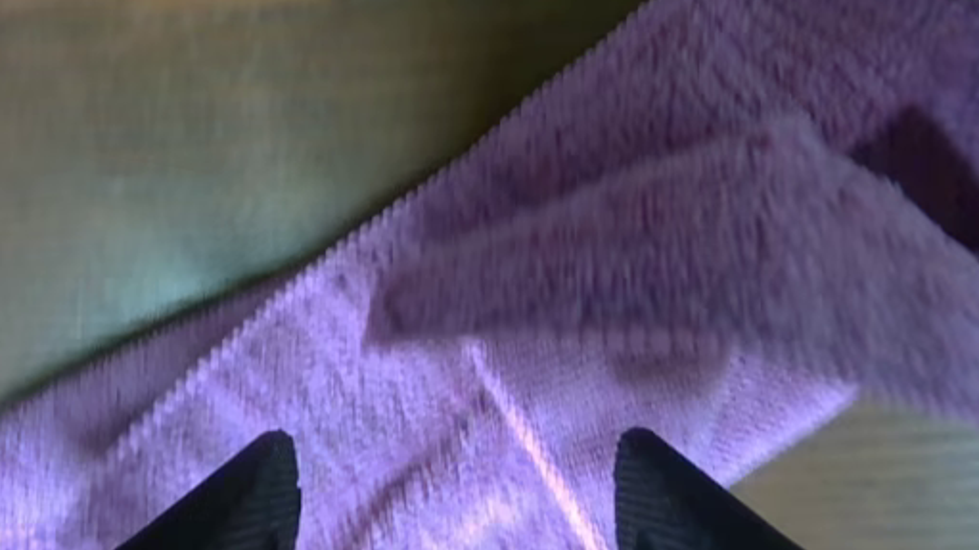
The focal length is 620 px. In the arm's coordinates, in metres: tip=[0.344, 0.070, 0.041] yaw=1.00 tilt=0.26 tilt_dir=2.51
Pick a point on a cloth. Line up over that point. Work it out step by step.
Cloth: at (736, 242)
Spot straight below the gripper: (446, 385)
Gap right in the image ≈ 0.040 m
Gap up in the image ≈ 0.038 m
Image right, in the arm's axes = (cos(yaw), sin(yaw)) = (cos(1.00), sin(1.00)) = (0.540, 0.841)
Image up, in the arm's axes = (-sin(yaw), cos(yaw)) = (-0.841, 0.540)
Move = gap right × image right + gap up × image up = 0.040 × (0.540, 0.841) + 0.038 × (-0.841, 0.540) = (-0.010, 0.054) m
Goal = tip + move = (0.344, 0.070) + (-0.010, 0.054) = (0.334, 0.124) m
Distance to move = √((-0.010)² + 0.054²) = 0.055 m
Lined up to begin with (within 0.02 m)? 0.055 ≥ 0.02, so no
